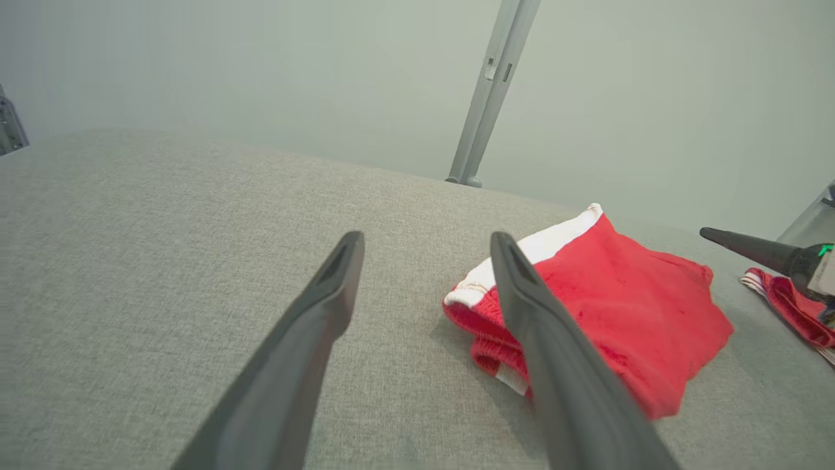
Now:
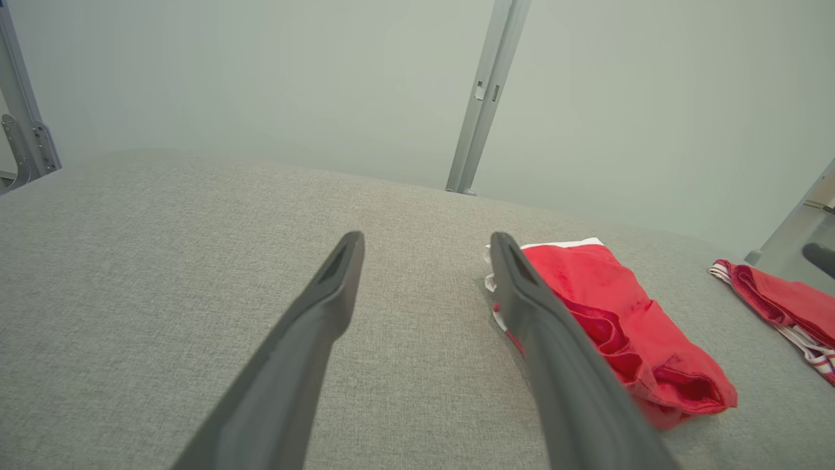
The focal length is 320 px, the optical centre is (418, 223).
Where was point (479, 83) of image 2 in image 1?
[489, 61]
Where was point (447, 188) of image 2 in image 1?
[451, 176]
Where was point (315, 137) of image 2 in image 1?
[307, 117]
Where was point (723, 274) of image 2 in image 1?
[756, 285]
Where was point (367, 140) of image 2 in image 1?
[364, 122]
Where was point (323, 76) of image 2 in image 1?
[315, 48]
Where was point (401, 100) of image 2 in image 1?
[403, 77]
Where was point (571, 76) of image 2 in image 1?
[590, 56]
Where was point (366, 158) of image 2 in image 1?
[363, 141]
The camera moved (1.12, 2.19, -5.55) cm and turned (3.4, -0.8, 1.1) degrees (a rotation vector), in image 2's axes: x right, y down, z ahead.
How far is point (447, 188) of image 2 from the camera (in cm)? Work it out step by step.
In image 1: (451, 176)
Lens distortion: small
Corrected for the turn = (451, 176) rotated by (-3.4, 0.8, -1.1) degrees = (455, 195)
Disparity in x = 455 - 447 = 8 px, too small to triangulate
Estimated depth ≈ 82.8 cm
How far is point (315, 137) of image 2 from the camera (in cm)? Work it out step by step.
In image 1: (307, 117)
Lens distortion: small
Corrected for the turn = (307, 117) rotated by (-3.4, 0.8, -1.1) degrees = (312, 140)
Disparity in x = 312 - 315 = -3 px, too small to triangulate
Estimated depth ≈ 74.8 cm
